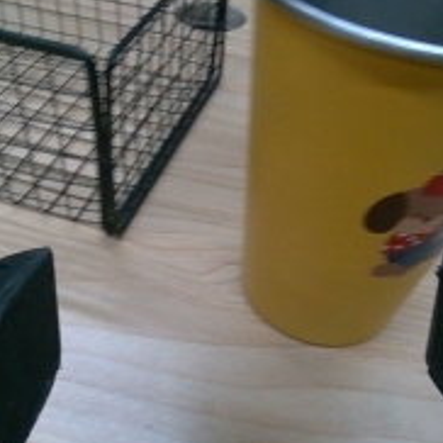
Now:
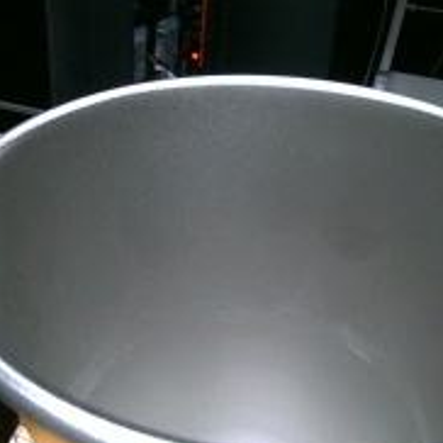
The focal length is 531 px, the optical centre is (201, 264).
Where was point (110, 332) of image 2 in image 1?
out of view
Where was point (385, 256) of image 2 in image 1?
out of view
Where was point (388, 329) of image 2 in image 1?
out of view
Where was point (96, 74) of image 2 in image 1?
out of view
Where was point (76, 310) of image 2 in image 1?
out of view
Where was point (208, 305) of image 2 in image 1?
out of view
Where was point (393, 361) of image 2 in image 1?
out of view
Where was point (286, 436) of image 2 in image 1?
out of view
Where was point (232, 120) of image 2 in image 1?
out of view
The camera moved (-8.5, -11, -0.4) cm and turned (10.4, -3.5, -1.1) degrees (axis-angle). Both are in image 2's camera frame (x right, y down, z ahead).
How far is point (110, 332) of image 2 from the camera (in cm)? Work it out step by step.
Same point in image 1: out of view, so can't triangulate
Depth by eye: about 11.5 cm
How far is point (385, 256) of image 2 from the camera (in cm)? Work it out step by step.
Same point in image 1: out of view, so can't triangulate
Depth by eye: about 10.8 cm
